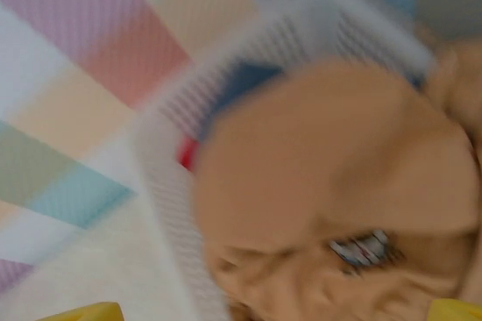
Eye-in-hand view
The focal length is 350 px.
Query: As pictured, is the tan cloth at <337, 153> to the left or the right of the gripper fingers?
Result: Right
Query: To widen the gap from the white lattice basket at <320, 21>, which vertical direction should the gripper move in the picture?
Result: Down
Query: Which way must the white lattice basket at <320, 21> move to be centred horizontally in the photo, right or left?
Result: Left
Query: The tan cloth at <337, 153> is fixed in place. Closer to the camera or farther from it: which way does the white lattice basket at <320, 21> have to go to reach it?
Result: Closer
